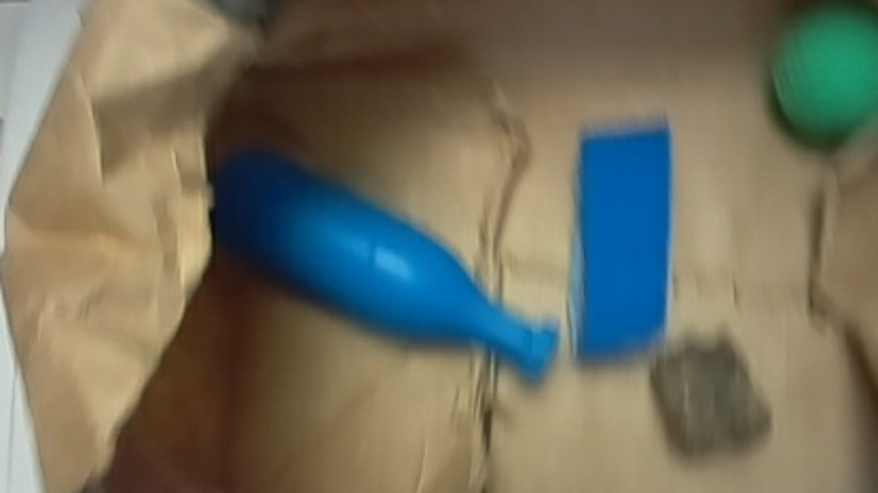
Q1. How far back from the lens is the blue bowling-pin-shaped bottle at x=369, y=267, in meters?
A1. Roughly 0.201 m from the viewpoint.

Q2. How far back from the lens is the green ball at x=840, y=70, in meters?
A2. Roughly 0.205 m from the viewpoint.

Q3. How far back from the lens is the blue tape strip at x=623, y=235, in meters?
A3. Roughly 0.208 m from the viewpoint.

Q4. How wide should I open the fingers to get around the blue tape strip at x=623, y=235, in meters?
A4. 0.029 m, roughly.

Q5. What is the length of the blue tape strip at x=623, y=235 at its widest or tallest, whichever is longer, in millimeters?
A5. That's around 71 mm.

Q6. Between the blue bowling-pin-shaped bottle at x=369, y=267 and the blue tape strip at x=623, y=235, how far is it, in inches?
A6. Close to 3.0 in.

